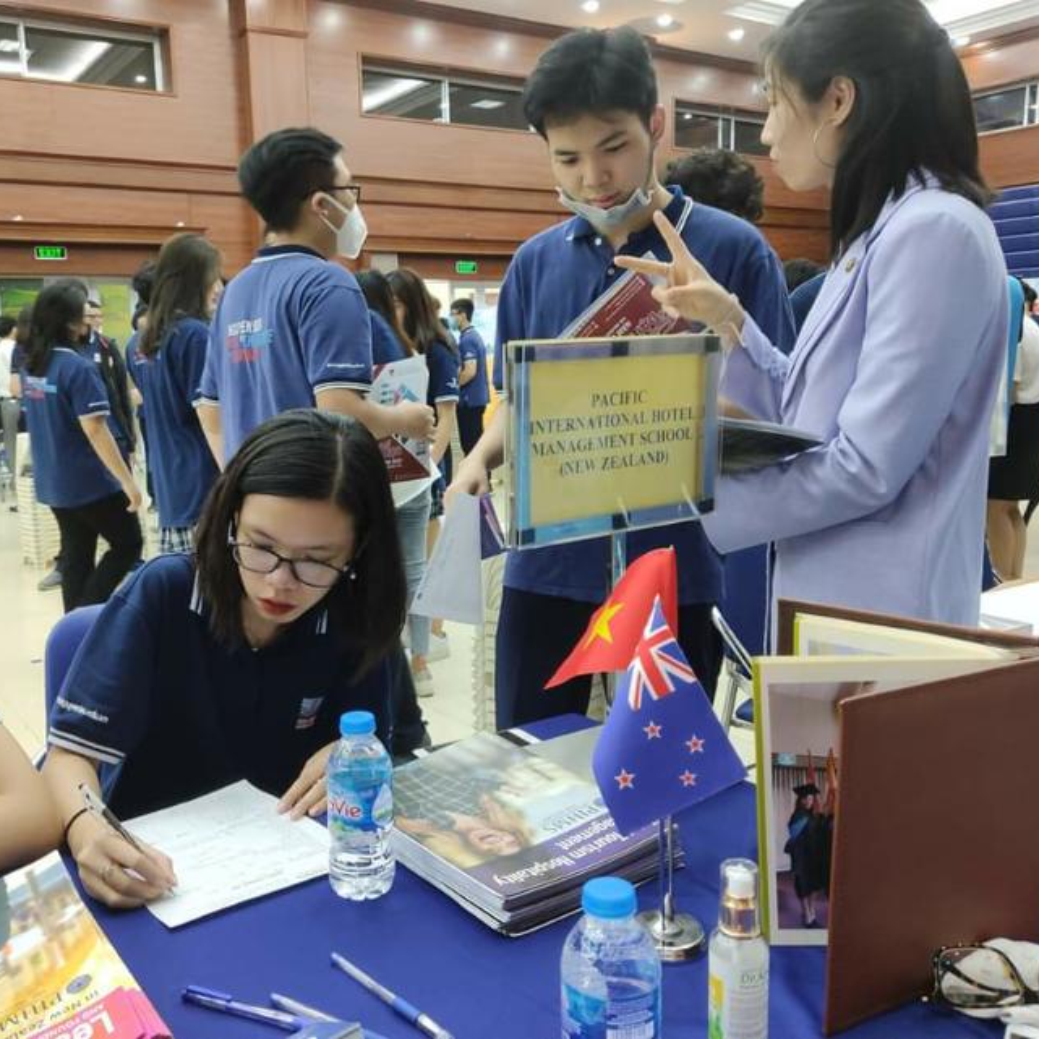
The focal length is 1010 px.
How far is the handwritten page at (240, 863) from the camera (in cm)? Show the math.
Edges: (147, 908), (330, 843)
True size across the view ~ 19.1 cm
Size in the image = sqrt((330 - 147)**2 + (908 - 843)**2) = 194 px
Depth = focal length * true size / size in the image = 1010 * 19.1 / 194 = 99.4 cm
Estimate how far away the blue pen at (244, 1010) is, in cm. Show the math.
Edges: (183, 992), (304, 1027)
True size across the view ~ 9.4 cm
Size in the image = sqrt((304 - 183)**2 + (1027 - 992)**2) = 126 px
Depth = focal length * true size / size in the image = 1010 * 9.4 / 126 = 75.3 cm
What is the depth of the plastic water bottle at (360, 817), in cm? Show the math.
Edges: (357, 710), (362, 901)
True size across the view ~ 17.5 cm
Size in the image = sqrt((362 - 357)**2 + (901 - 710)**2) = 191 px
Depth = focal length * true size / size in the image = 1010 * 17.5 / 191 = 92.5 cm
